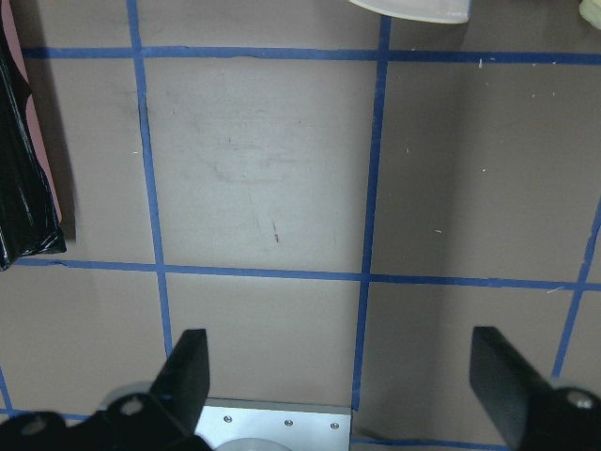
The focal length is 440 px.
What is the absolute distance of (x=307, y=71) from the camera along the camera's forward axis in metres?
0.424

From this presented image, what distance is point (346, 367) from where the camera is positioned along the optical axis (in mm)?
548

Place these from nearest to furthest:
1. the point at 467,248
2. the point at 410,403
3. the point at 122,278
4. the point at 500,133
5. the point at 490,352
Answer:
the point at 490,352 → the point at 500,133 → the point at 467,248 → the point at 122,278 → the point at 410,403

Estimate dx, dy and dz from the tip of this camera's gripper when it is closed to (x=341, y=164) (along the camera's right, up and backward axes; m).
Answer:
(0.023, 0.100, -0.296)

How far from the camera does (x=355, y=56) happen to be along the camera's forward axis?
0.417 metres

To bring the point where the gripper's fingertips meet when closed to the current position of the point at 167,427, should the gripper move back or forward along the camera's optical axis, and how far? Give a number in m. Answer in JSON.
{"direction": "back", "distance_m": 0.074}

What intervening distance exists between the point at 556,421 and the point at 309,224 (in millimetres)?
401

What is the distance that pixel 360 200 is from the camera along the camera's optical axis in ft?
1.536

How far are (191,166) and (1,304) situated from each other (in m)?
0.315

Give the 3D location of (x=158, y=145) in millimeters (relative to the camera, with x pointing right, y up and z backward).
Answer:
(-157, 83, -459)

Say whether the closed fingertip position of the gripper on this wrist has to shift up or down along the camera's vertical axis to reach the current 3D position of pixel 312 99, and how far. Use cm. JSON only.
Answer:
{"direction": "up", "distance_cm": 16.2}

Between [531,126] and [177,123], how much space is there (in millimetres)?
354

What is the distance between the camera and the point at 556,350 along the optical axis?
52.1cm

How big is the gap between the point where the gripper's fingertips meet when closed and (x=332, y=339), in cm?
38.9

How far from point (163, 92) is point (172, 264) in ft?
0.631

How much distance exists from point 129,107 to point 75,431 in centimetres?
40.9

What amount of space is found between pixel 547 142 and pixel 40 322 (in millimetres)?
622

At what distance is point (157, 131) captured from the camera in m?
0.454

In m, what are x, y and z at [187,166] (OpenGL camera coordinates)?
(-0.128, 0.061, -0.465)

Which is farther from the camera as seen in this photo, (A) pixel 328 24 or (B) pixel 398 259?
(B) pixel 398 259

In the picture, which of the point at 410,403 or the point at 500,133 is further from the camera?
the point at 410,403

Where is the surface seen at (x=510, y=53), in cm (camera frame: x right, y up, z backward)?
(18.9, 16.0, -40.9)

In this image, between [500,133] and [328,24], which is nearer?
[328,24]

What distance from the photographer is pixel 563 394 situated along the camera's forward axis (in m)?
0.099

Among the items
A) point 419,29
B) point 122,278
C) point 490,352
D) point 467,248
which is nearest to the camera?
point 490,352

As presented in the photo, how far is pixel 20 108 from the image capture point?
41.5cm

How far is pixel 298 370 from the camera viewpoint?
554mm
